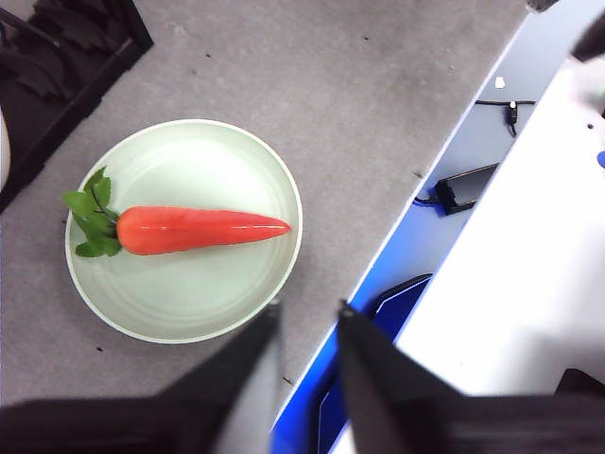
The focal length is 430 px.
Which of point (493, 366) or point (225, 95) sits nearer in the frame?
point (493, 366)

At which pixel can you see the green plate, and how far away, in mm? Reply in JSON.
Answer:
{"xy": [189, 284], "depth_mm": 369}

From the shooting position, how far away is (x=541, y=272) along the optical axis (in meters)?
0.365

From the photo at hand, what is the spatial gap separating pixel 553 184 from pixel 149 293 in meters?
0.369

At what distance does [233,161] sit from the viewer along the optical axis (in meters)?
0.398

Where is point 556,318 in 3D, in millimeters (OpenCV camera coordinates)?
(203, 75, 355)

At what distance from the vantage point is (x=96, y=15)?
0.412m

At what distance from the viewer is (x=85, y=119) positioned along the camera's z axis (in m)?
0.419

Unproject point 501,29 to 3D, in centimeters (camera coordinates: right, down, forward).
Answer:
(19.9, -20.5, 44.8)

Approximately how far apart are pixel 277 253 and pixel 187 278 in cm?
8.0

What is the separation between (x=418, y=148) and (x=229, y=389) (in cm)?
36.4

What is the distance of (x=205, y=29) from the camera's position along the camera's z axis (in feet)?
1.471

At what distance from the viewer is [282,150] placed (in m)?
0.410

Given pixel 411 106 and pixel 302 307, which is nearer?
pixel 302 307

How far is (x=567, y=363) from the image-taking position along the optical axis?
345 mm

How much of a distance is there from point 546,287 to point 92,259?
388 millimetres

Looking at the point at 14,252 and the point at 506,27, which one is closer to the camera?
the point at 14,252

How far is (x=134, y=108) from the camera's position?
423mm
